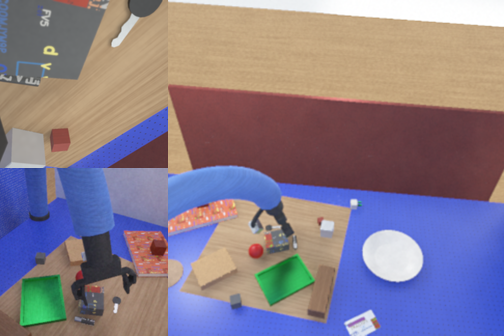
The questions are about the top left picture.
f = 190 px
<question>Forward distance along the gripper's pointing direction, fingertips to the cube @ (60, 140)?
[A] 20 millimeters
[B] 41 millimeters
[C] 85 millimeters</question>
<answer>C</answer>
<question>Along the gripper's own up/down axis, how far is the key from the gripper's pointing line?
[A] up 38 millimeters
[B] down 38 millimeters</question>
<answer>A</answer>
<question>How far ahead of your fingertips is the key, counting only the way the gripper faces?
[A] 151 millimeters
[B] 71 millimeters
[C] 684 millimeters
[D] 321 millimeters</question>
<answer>B</answer>
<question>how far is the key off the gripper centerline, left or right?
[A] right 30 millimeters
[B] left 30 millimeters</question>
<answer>A</answer>
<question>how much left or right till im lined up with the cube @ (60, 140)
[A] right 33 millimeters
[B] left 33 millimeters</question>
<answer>B</answer>
